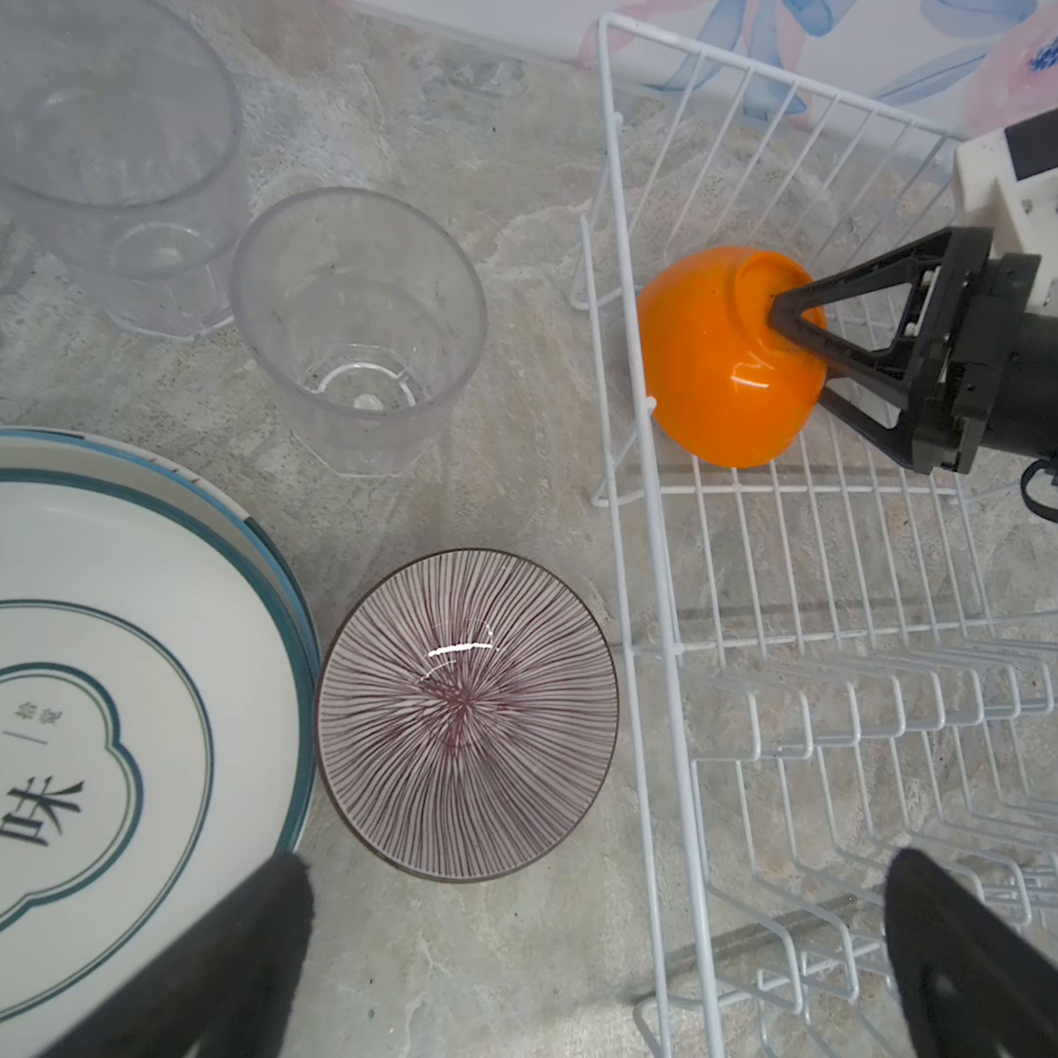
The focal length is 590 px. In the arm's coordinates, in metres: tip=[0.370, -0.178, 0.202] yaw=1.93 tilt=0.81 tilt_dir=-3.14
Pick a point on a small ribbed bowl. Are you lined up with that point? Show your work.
Small ribbed bowl: at (466, 716)
Where the gripper would land, going straight down: (449, 789)
Offset right in the picture ≈ 0.006 m
Offset up in the picture ≈ 0.029 m
Picture right, in the arm's axes = (cos(yaw), sin(yaw)) = (cos(1.93), sin(1.93)) = (-0.352, 0.936)
Picture up, in the arm's axes = (-sin(yaw), cos(yaw)) = (-0.936, -0.352)
Move = offset right · picture right + offset up · picture up = 0.006 · (-0.352, 0.936) + 0.029 · (-0.936, -0.352) = (-0.029, -0.005) m
New position = tip + move = (0.370, -0.178) + (-0.029, -0.005) = (0.341, -0.183) m
Distance to move = √((-0.029)² + (-0.005)²) = 0.029 m
Lined up (within 0.02 m)? 0.029 ≥ 0.02, so no
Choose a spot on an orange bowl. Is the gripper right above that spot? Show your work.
Orange bowl: at (718, 368)
Where the gripper would land, going straight down: (449, 789)
Offset right in the picture ≈ 0.107 m
Offset up in the picture ≈ 0.178 m
Picture right, in the arm's axes = (cos(yaw), sin(yaw)) = (cos(1.93), sin(1.93)) = (-0.352, 0.936)
Picture up, in the arm's axes = (-sin(yaw), cos(yaw)) = (-0.936, -0.352)
Move = offset right · picture right + offset up · picture up = 0.107 · (-0.352, 0.936) + 0.178 · (-0.936, -0.352) = (-0.204, 0.037) m
New position = tip + move = (0.370, -0.178) + (-0.204, 0.037) = (0.166, -0.141) m
Distance to move = √((-0.204)² + 0.037²) = 0.207 m
Lined up (within 0.02 m)? 0.207 ≥ 0.02, so no
